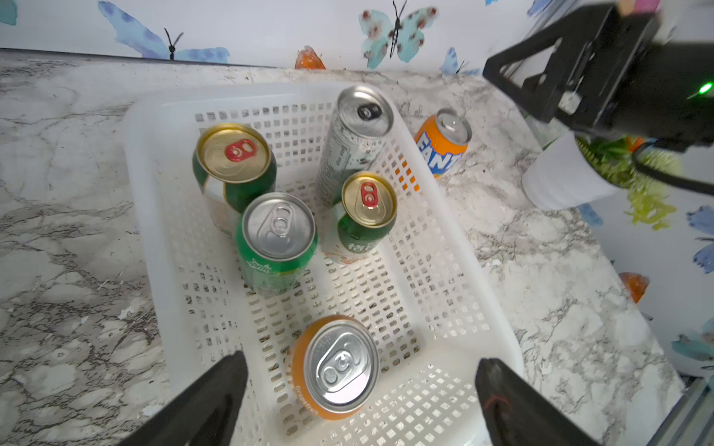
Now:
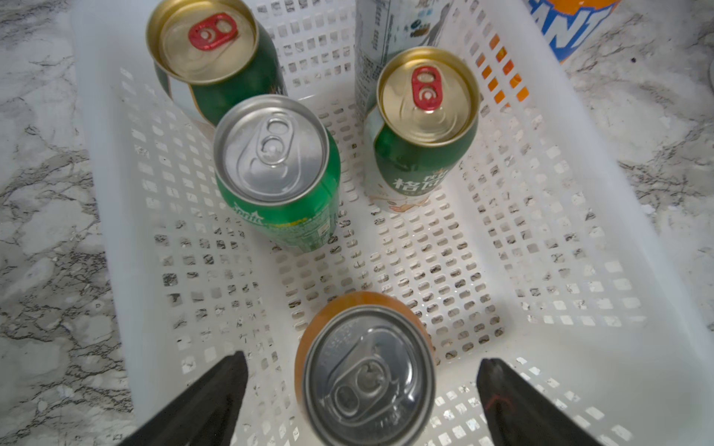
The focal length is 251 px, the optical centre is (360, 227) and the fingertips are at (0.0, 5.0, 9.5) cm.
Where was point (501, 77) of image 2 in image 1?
[408, 184]
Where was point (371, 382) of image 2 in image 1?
[344, 365]
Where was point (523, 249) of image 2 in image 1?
[427, 288]
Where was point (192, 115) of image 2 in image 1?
[215, 197]
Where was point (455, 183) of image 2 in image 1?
[385, 244]
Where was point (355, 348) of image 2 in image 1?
[334, 345]
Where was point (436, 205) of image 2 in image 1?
[372, 259]
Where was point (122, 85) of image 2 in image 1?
[156, 171]
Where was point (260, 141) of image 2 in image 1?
[272, 220]
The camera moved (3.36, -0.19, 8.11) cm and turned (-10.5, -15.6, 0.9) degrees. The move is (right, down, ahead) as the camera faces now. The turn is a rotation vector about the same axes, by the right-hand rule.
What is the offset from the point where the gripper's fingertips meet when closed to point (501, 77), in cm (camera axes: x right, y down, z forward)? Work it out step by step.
In image 1: (408, 184)
Lens distortion: small, but non-square pixels can throw off triangulation
Depth ≈ 17.2 cm
Right of the camera ≈ 9.7 cm
Down from the camera ≈ -9.6 cm
Offset = (right, down, depth) - fingertips = (9.7, -9.6, 17.2) - (0.0, 5.0, 9.5) = (9.7, -14.6, 7.7) cm
Between the fingers? no
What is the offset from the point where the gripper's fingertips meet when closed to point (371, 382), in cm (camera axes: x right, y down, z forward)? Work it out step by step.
In image 1: (344, 365)
Lens distortion: small
Without the rotation = (344, 365) rotated by (10.5, 15.6, -0.9) degrees = (414, 312)
Disparity in y = 312 - 382 = -70 px
Pixels from centre = 312 - 227 = 85 px
Depth = (focal length * move down - pixels from centre * move ahead) / disparity = (251 * (-0.19) - 85 * 8.11) / (-70) = (-47.69 - 689.35) / (-70) = -737.04 / (-70) = 10.5 cm
Right of the camera ≈ 0.5 cm
Down from the camera ≈ 6.1 cm
Offset = (right, down, depth) - fingertips = (0.5, 6.1, 10.5) - (0.0, 5.0, 9.5) = (0.5, 1.1, 1.0) cm
Between the fingers? maybe
